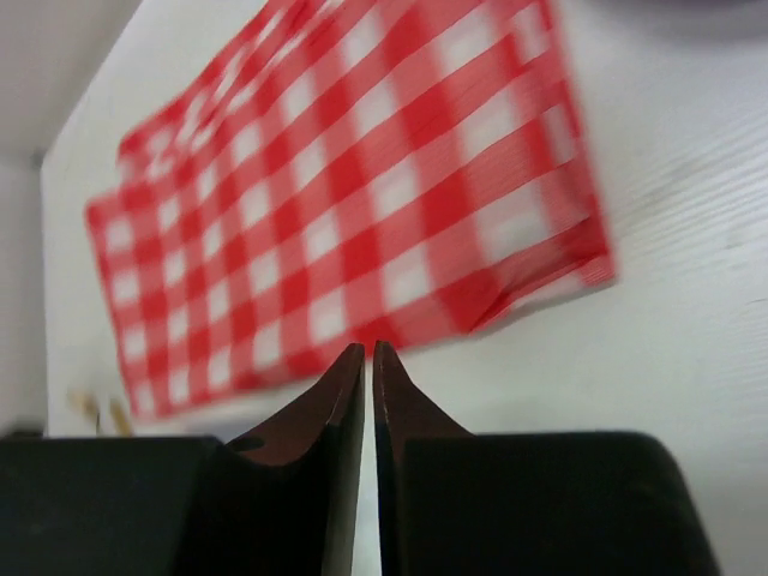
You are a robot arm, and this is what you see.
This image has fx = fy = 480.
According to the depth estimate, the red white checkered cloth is 27 cm from the camera.
